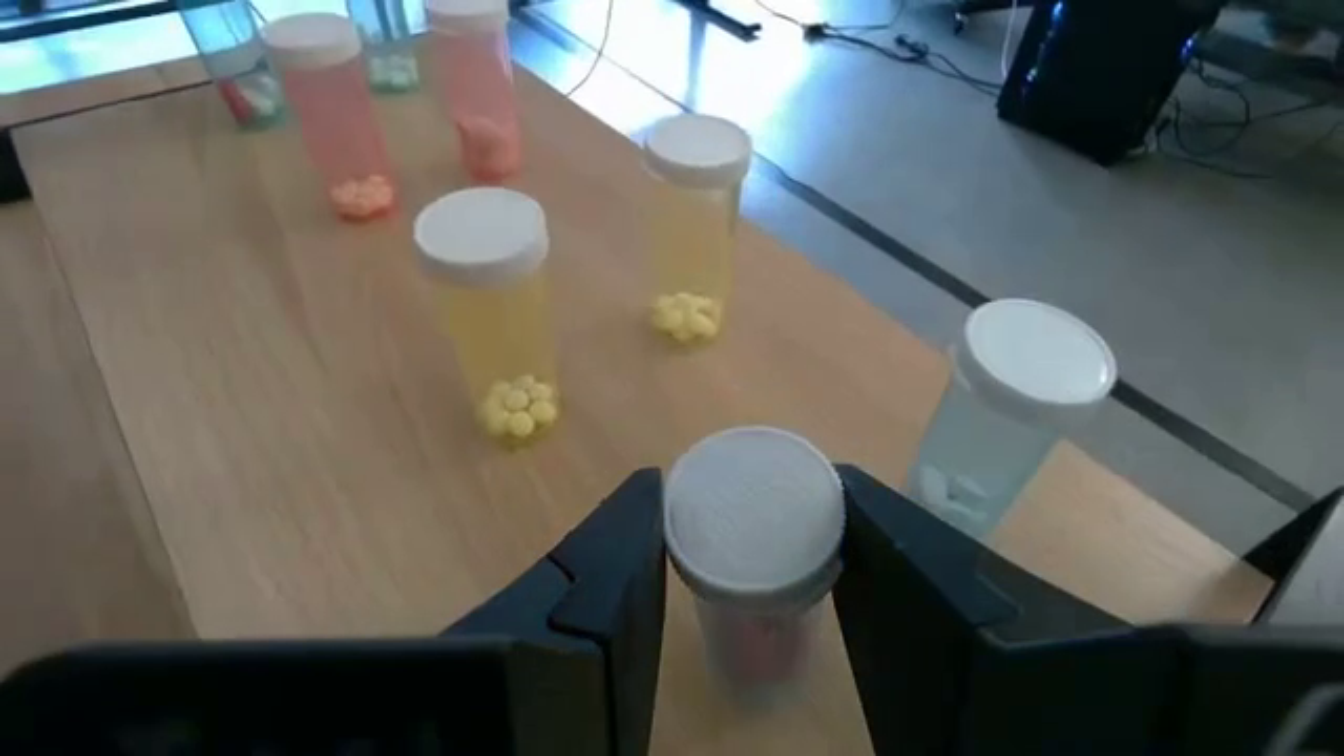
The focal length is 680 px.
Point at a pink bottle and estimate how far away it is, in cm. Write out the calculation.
Position in the image: (309, 40)
Endpoints: (301, 127), (371, 104)
Apparent size = sqrt((371 - 301)**2 + (127 - 104)**2) = 74 px
Actual size ~ 2.3 cm
Distance = focal length * actual size / apparent size = 680 * 2.3 / 74 = 21.1 cm
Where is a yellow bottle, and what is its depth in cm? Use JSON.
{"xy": [484, 240], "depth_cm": 13.5}
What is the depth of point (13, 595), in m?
0.291
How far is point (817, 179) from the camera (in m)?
2.188
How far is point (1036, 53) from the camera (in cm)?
236.1
